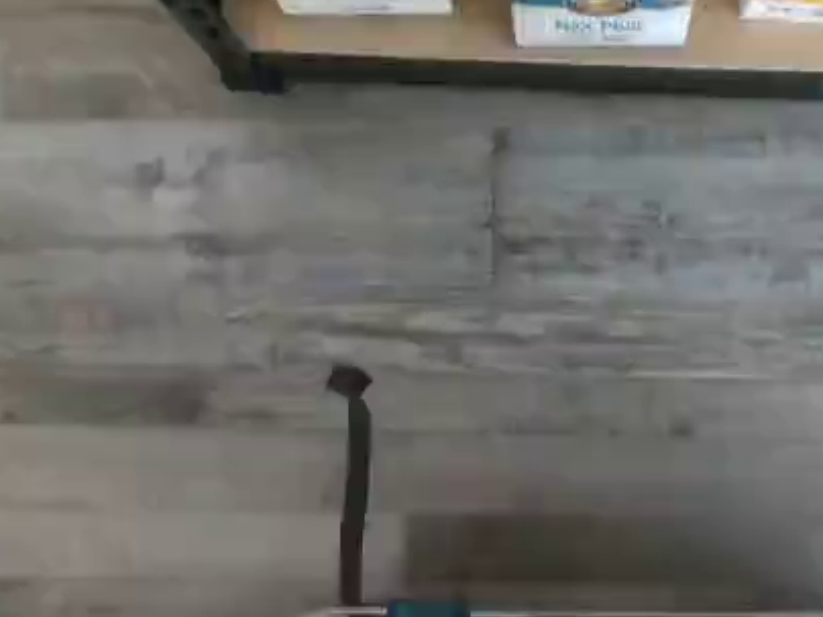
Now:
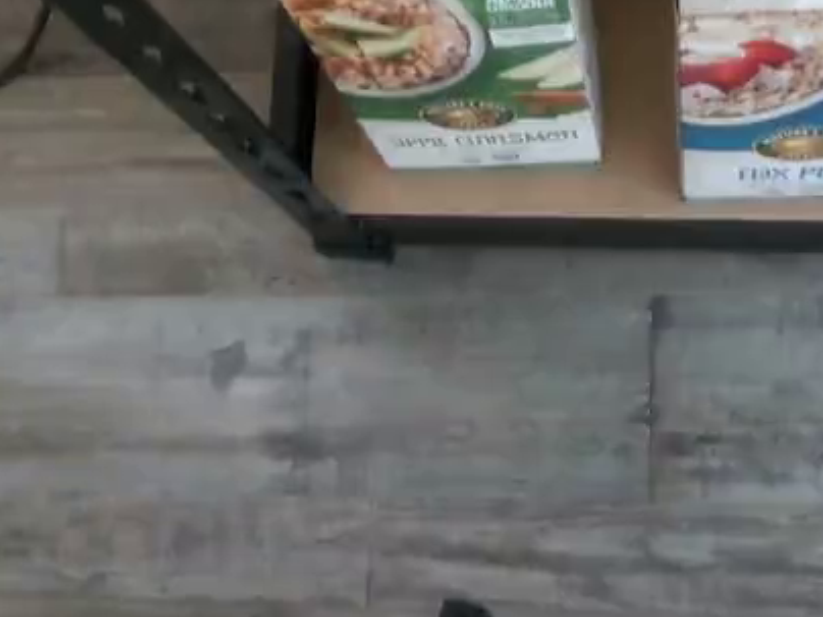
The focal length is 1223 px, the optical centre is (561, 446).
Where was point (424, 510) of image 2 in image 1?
[316, 295]
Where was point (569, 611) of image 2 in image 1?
[432, 373]
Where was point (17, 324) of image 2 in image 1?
out of view
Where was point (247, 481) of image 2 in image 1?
[170, 272]
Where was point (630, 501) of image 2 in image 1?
[478, 288]
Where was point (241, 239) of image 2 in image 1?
[159, 73]
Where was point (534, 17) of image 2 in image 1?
out of view
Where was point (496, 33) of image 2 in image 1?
out of view
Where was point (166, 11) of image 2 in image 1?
out of view
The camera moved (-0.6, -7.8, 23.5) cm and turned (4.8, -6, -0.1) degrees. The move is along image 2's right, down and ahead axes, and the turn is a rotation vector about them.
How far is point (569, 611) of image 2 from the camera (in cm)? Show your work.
In image 1: (432, 373)
Lens distortion: small
Corrected for the turn = (432, 373) rotated by (-4.8, 6, 0.1) degrees = (561, 476)
Shift in y = 476 - 611 = -135 px
Pixels from centre = 476 - 446 = 30 px
Depth = (focal length * move down - pixels from centre * move ahead) / shift = (1223 * (-7.8) - 30 * 23.5) / (-135) = (-9539.4 - 705) / (-135) = -10244.4 / (-135) = 75.9 cm
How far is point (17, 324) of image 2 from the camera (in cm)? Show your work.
In image 1: out of view, so can't triangulate
Estimated depth ≈ 83.4 cm
